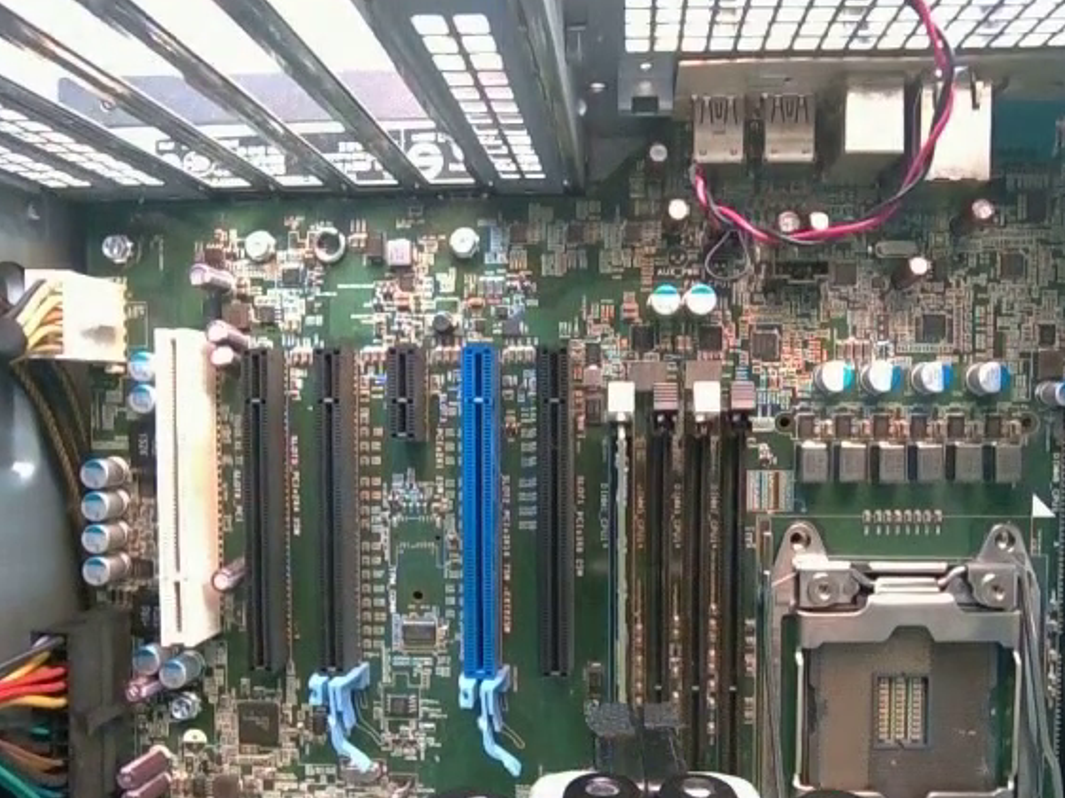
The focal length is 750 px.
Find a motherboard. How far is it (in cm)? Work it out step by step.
Pixel: (510, 472)
Edges: (124, 516), (1064, 507)
Size in pixels = sqrt((1064 - 124)^2 + (516 - 507)^2) = 940 px
Actual size ≈ 26.9 cm
Depth = focal length * actual size / size in pixels = 750 * 26.9 / 940 = 21.5 cm
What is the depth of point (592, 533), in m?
0.212
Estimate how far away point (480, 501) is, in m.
0.206
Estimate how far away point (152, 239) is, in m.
0.214
